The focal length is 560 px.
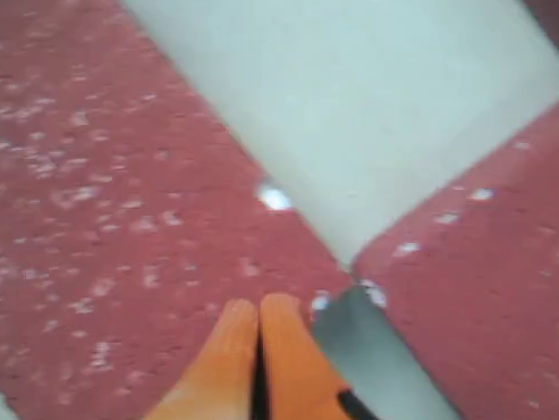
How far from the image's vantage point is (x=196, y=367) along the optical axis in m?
0.09

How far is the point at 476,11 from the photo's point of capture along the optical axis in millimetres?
221

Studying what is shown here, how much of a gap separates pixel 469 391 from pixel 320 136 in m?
0.11

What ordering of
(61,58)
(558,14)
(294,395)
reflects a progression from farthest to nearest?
(558,14)
(61,58)
(294,395)

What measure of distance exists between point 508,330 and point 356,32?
123 mm

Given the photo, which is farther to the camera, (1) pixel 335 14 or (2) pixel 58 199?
(1) pixel 335 14

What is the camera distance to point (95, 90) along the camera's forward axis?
0.579ft

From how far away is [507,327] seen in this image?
187mm

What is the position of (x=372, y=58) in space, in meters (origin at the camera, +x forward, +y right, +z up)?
(0.222, 0.037, 0.060)

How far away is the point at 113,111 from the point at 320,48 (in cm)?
8.9

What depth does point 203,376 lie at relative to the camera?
0.09 metres

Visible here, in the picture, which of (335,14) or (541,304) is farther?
(335,14)

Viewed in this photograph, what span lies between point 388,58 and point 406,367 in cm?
12.5

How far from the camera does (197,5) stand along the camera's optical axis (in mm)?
221

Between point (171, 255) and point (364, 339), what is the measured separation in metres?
0.10

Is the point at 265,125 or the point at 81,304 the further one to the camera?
the point at 265,125

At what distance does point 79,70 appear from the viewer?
17.6 cm

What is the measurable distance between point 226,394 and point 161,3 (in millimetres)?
182

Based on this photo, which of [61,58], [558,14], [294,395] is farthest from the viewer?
[558,14]

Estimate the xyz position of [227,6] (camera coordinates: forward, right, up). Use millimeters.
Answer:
(221, -21, 81)

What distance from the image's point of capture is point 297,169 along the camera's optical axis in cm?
22.6

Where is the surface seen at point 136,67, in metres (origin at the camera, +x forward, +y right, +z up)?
(0.176, -0.045, 0.045)

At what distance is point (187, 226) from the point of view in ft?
0.58
